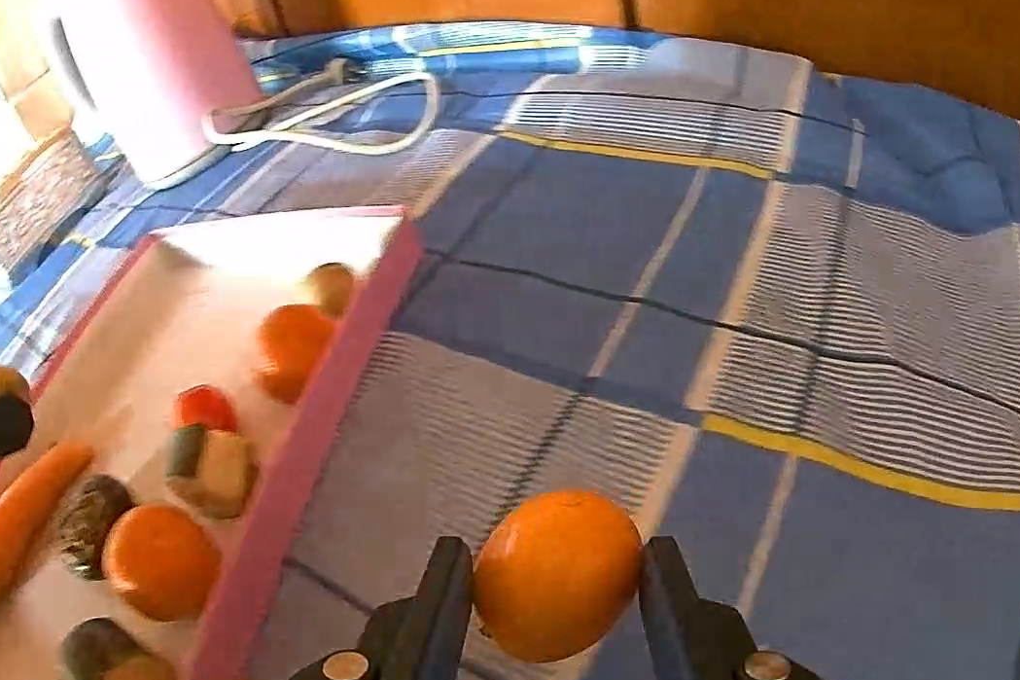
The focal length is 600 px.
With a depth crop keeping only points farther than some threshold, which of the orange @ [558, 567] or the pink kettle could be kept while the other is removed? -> The pink kettle.
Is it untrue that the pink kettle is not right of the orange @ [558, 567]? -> No.
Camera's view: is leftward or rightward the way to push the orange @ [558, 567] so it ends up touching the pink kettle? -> Leftward.
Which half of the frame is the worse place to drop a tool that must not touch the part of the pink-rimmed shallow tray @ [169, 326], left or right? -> Left.
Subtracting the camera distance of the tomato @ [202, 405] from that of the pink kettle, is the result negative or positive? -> Positive.
